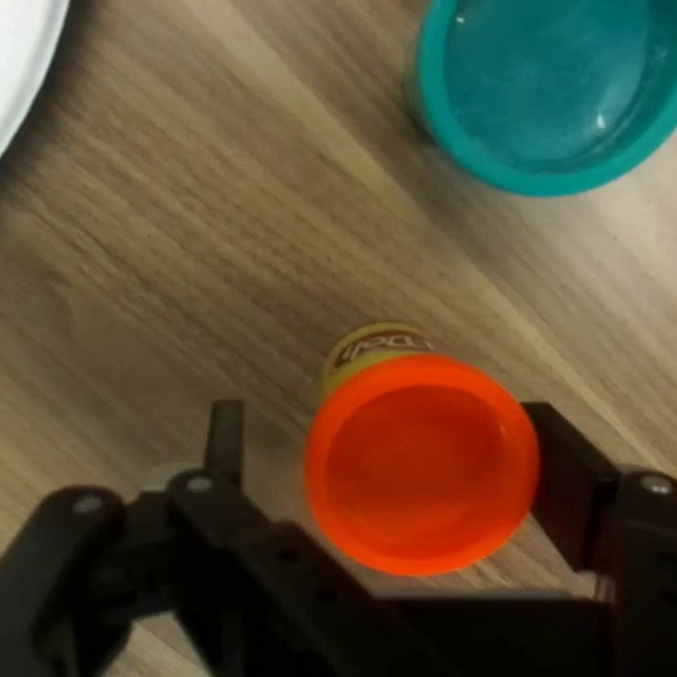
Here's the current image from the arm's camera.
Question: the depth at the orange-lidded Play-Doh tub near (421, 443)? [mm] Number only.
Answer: 148

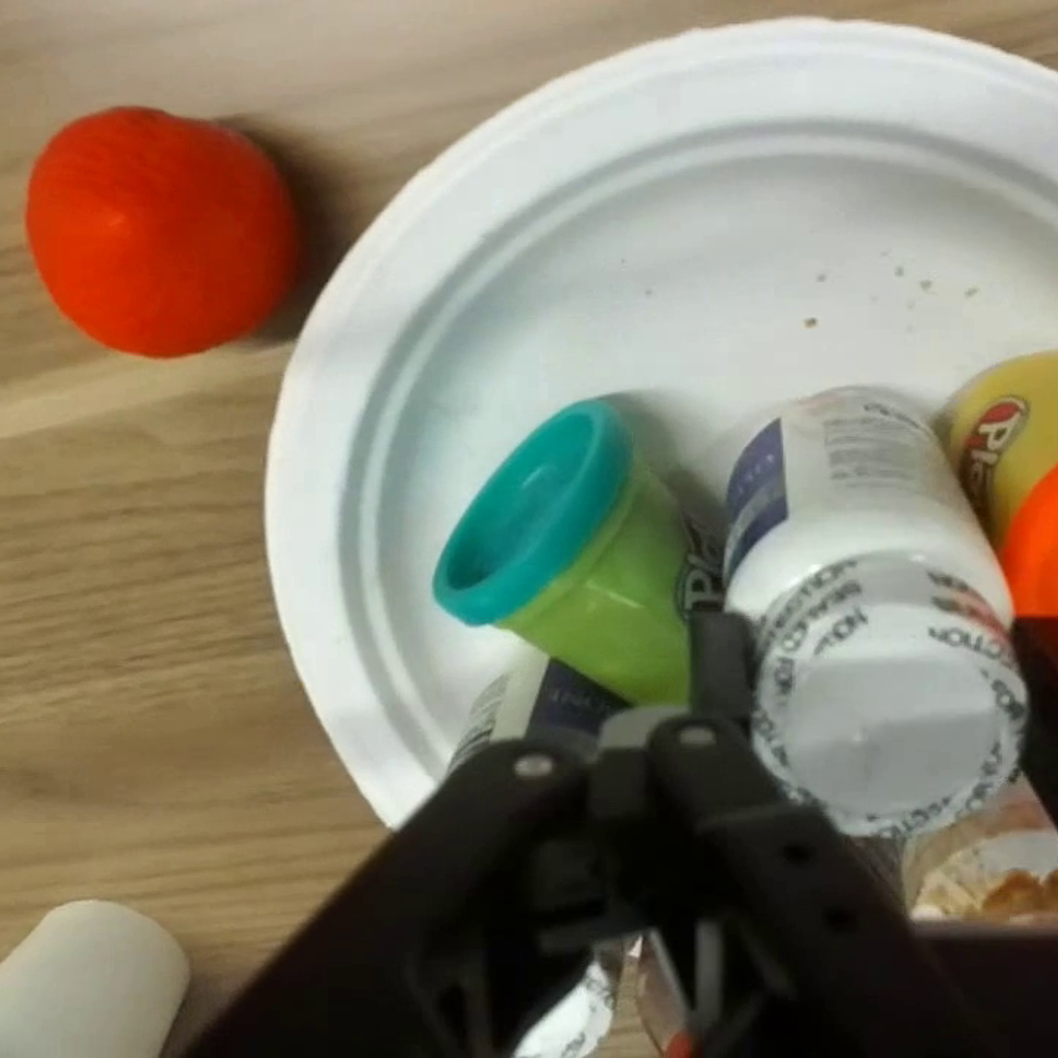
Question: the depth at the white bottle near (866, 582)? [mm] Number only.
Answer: 157

